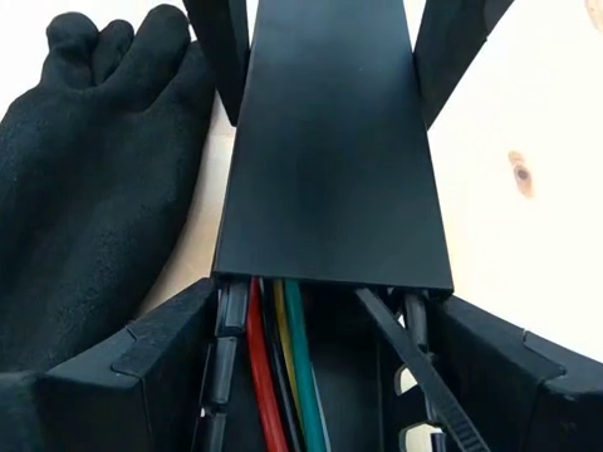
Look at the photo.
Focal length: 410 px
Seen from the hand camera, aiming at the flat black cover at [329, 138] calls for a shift up.
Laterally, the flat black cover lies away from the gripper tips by 3 millimetres right.
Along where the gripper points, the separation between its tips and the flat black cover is 12 millimetres.
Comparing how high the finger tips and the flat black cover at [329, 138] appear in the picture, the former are lower.
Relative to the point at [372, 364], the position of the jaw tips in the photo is higher.
